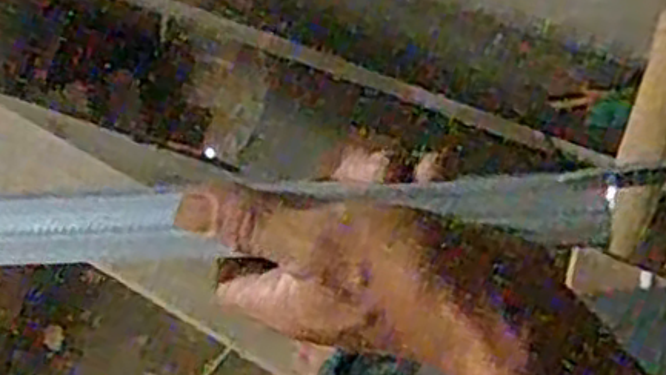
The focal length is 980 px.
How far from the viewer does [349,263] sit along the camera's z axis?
0.33 m

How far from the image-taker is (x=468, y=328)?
0.33m

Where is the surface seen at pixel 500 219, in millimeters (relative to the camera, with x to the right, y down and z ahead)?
(62, 12, 372)

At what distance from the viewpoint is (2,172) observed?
3.816ft

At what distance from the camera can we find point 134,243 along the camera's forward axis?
1.259 ft

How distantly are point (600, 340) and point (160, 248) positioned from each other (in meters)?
0.17

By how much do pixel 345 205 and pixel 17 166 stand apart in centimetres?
91.8

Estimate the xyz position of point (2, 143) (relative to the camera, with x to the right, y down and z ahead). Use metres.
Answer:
(-0.406, -0.054, 1.173)

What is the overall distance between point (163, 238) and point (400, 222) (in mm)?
96

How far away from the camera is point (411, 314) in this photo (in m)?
0.33

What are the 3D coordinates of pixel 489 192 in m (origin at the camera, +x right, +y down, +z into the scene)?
(0.059, 0.002, 0.378)

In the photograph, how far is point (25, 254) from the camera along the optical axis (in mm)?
387

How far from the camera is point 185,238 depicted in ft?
1.24

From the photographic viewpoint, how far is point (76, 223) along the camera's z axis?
38.6cm

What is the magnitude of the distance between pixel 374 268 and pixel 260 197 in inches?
2.13

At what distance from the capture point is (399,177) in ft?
1.27
